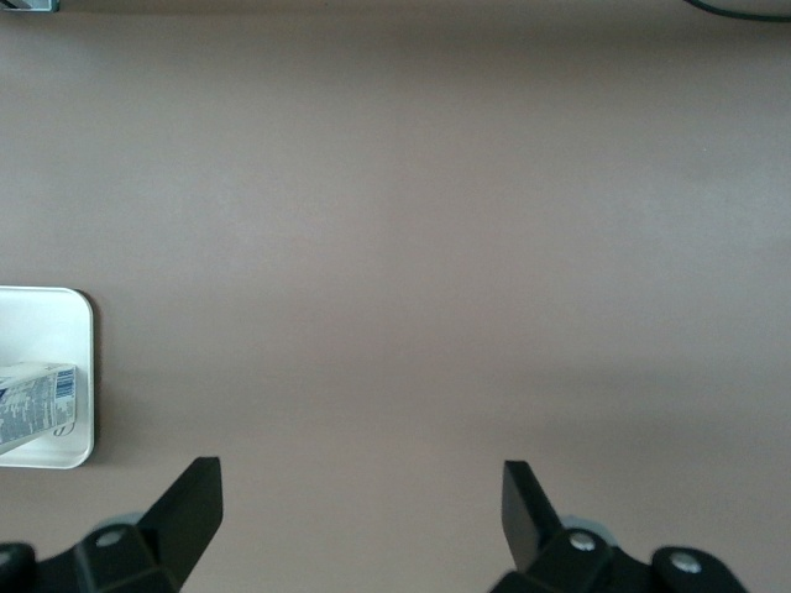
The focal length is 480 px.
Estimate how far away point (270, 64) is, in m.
0.546
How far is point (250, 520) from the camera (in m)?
0.575
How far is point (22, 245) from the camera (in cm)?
57.1
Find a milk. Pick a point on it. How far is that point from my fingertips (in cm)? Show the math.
Where the fingertips would meet: pixel (367, 472), depth ≈ 16.4 cm
Milk: pixel (37, 402), depth ≈ 51.9 cm
Forward = object depth - fingertip depth = 51.9 - 16.4 = 35.5 cm
Right of the fingertips ≈ -38.5 cm
Down from the fingertips ≈ 5.4 cm
Total distance = √(forward² + right² + down²) = √(35.5² + (-38.5)² + 5.4²) = 52.6 cm
